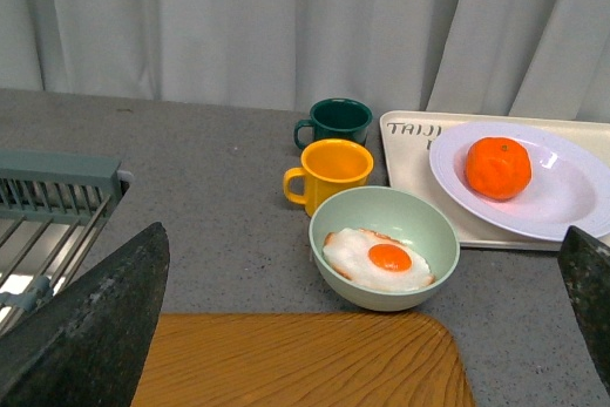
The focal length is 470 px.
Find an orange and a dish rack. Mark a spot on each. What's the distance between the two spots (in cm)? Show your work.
Orange: pixel (499, 165), depth ≈ 52.9 cm
Dish rack: pixel (27, 212), depth ≈ 59.2 cm
Offset in the image plane ≈ 57.8 cm
Depth offset = 59.2 − 52.9 = 6.3 cm
Straight-line distance = √(offset in the image plane² + depth offset²) = √(57.8² + 6.3²) = 58.1 cm
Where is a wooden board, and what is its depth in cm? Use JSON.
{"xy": [353, 370], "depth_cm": 35.6}
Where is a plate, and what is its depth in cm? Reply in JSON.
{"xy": [574, 189], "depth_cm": 58.4}
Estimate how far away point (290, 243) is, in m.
0.48
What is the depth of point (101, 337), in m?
0.07
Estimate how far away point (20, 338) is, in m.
0.07
